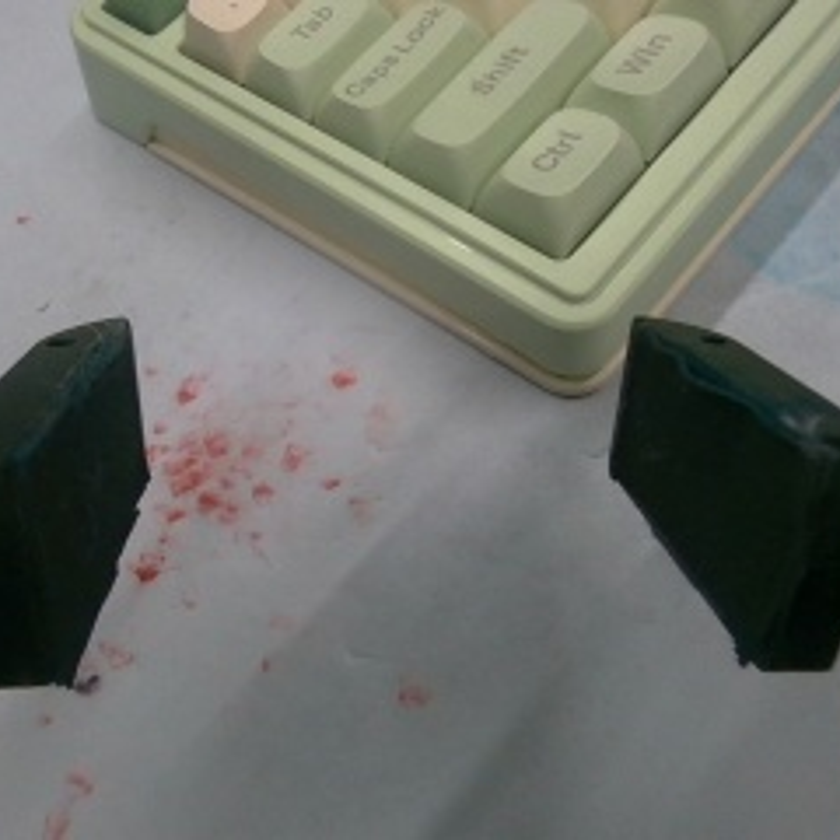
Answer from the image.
Can you estimate how wide the Ctrl key seen at (572, 166) actually is? Roughly is fine. Answer in a sentence.
I'd estimate 1 in.
